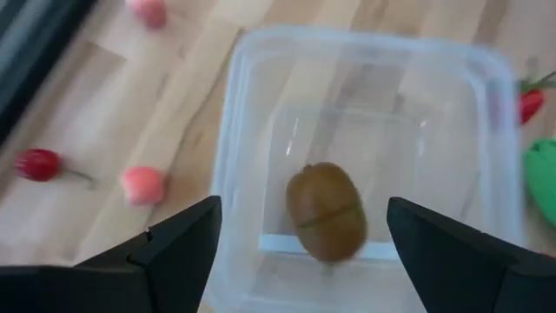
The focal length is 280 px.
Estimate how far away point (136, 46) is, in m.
0.244
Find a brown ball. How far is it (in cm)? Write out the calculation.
Position in the image: (326, 211)
Edge pixels: (312, 165), (341, 261)
Size in pixels = sqrt((341 - 312)^2 + (261 - 165)^2) = 100 px
Real size: about 6.3 cm
Distance = focal length * real size / size in pixels = 280 * 6.3 / 100 = 17.6 cm
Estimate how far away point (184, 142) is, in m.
0.231
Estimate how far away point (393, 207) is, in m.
0.103
